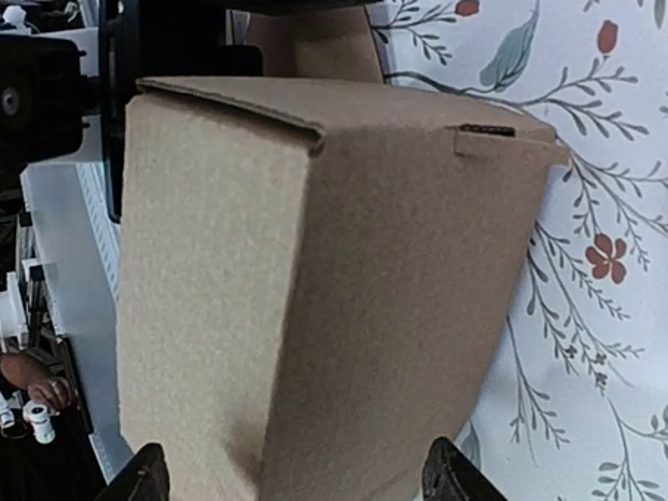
Question: Depth of the spot at pixel 435,395 from the viewer? [centimeters]
Answer: 14.2 cm

Question: If you stretched a string from the spot at pixel 530,199 straight to the spot at pixel 311,242, how long would it be? [centimeters]
Answer: 8.3 cm

Question: Distance from camera to the spot at pixel 597,313 minus distance to the spot at pixel 279,106: what is it? [centimeters]
Answer: 5.9 cm

Question: am i right that the spot at pixel 311,242 is further from camera than the spot at pixel 471,257
Answer: no

Question: In this picture, how far from the camera is the spot at pixel 127,404? [centimeters]
Answer: 12.8 cm

Question: What's the depth to the spot at pixel 530,199? [centimeters]
Answer: 13.5 cm

